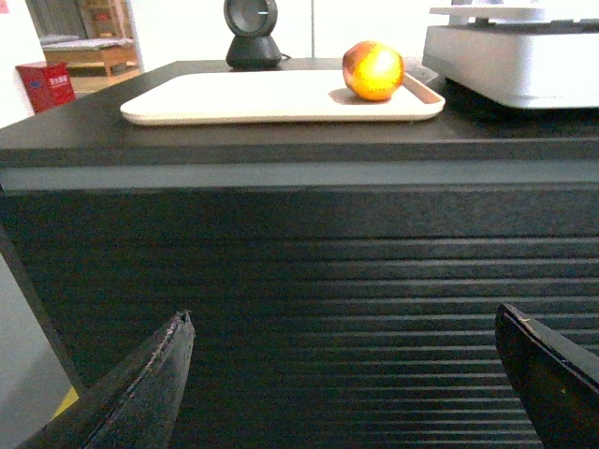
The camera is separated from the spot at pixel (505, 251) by 13.1 inches.
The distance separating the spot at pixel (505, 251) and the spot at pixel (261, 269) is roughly 8.6 inches.
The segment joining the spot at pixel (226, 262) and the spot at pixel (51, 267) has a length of 6.7 inches.
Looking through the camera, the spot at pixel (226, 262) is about 13.5 inches away.
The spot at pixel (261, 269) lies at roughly 13.6 inches from the camera.
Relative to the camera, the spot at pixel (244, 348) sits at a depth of 15.4 inches.
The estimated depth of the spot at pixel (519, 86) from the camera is 12.0 inches.
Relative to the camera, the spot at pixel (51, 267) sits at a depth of 13.9 inches.
